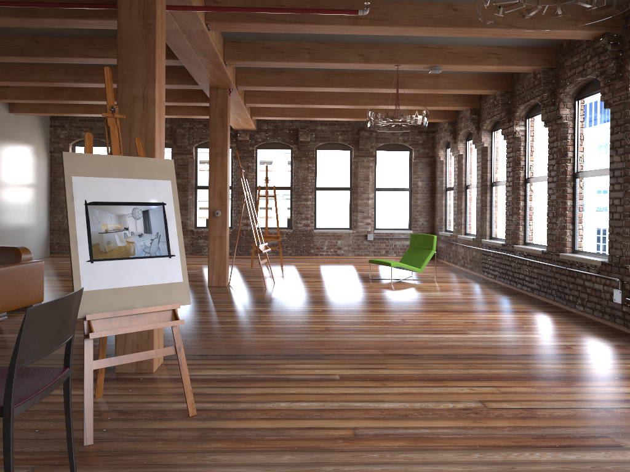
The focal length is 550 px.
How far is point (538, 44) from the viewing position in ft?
23.1

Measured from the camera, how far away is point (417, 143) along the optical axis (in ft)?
44.0

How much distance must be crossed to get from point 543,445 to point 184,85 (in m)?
7.17

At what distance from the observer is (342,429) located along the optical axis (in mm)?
3095

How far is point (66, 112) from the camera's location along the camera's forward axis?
11.2 metres

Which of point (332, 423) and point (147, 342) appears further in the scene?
point (147, 342)

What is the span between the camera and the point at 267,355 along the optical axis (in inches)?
181

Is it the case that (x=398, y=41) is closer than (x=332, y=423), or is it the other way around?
(x=332, y=423)

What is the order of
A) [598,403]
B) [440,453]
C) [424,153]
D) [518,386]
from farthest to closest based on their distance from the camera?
[424,153] > [518,386] > [598,403] > [440,453]

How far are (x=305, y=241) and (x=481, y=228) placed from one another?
4665 millimetres

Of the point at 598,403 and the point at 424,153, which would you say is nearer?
the point at 598,403

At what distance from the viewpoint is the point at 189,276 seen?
381 inches

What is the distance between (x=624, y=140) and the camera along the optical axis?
572 cm

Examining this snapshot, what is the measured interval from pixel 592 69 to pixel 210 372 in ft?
17.6

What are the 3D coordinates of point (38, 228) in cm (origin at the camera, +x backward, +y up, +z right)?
(-1254, -42, -636)

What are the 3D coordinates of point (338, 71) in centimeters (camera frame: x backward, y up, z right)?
(-852, 218, 36)

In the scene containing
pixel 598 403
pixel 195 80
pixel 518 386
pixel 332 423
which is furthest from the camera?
pixel 195 80

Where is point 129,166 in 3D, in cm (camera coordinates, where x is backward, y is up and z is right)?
(-336, 27, -114)

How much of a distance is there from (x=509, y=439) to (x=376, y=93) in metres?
7.82

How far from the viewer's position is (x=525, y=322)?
19.9 ft

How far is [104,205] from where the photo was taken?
10.5ft

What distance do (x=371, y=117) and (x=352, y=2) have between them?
171 cm

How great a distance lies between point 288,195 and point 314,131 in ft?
5.62
